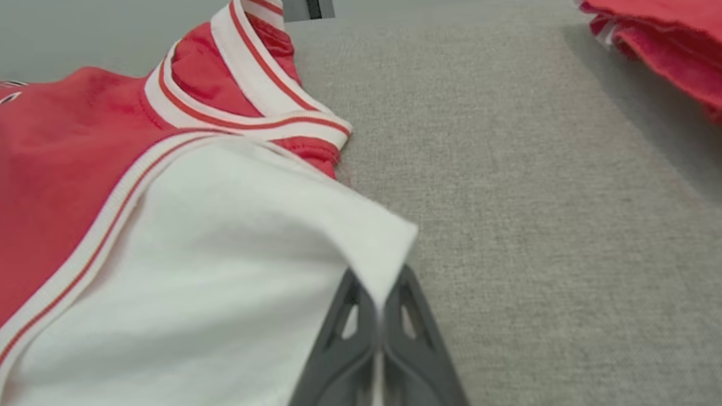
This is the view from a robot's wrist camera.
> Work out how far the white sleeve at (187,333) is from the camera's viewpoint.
Approximately 0.127 m.
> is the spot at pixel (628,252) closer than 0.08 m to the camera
No.
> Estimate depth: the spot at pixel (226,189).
Approximately 0.135 m.
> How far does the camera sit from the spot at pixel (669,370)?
Approximately 0.124 m.
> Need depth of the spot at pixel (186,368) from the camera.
Approximately 0.128 m.
